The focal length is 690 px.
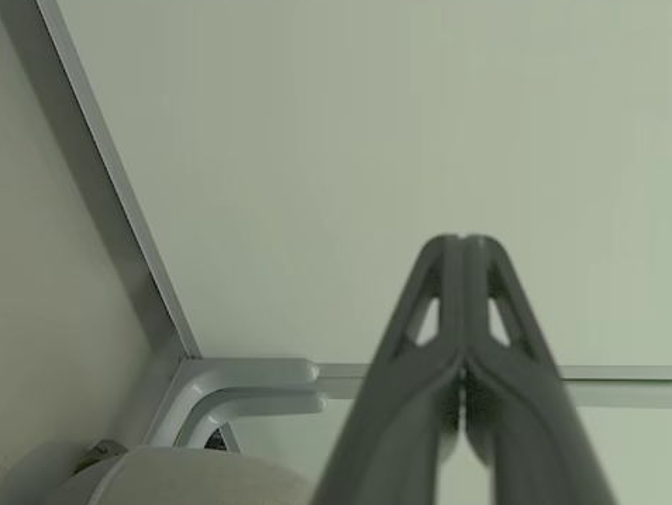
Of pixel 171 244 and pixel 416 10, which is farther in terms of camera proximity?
pixel 171 244

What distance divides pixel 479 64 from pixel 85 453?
2.059ft

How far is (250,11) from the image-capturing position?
648 millimetres

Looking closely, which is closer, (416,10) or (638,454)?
(416,10)

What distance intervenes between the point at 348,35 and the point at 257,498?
1.438 ft

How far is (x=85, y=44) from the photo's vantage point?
70.0cm

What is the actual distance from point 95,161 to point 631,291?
0.626 meters

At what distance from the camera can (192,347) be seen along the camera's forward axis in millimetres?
983

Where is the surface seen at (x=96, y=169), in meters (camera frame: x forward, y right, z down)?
(0.842, -0.270, -0.095)

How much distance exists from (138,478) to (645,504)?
685 mm

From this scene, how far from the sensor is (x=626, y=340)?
2.576 ft

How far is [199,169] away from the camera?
2.572 feet

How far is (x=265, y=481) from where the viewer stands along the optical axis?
68.9 centimetres

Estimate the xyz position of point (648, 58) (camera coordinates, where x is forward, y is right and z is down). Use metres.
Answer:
(0.580, 0.280, -0.173)

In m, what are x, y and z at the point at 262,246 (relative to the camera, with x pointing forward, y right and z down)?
(0.837, -0.081, -0.007)

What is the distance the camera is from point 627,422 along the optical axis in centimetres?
85.2

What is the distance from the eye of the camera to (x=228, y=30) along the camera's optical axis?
66.5cm

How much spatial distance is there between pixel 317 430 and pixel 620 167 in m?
0.592

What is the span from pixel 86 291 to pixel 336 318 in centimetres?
28.8

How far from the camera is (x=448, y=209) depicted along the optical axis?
2.408 feet
